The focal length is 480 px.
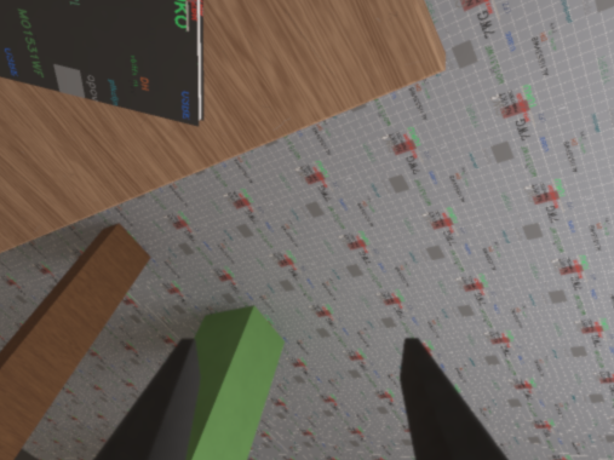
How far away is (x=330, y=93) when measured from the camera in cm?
31.2

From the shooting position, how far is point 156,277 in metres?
2.108

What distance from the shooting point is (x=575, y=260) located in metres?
1.521

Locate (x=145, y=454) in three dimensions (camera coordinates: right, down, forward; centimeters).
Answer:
(-2.9, 4.0, 8.6)

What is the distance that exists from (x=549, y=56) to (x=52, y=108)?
1140 millimetres

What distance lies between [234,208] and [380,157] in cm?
58.0

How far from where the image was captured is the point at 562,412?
2054 millimetres

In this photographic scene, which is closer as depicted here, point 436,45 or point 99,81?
point 436,45

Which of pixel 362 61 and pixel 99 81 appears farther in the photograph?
pixel 99 81

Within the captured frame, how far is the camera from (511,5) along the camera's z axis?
1.084 m

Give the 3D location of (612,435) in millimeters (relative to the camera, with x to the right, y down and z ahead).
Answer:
(1288, 865, 2078)

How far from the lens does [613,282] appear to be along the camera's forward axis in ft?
5.063

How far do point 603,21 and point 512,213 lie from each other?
0.576 m

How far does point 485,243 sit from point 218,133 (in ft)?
4.496

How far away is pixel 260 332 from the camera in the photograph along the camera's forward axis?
206.0 centimetres

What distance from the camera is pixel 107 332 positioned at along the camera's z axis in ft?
8.328
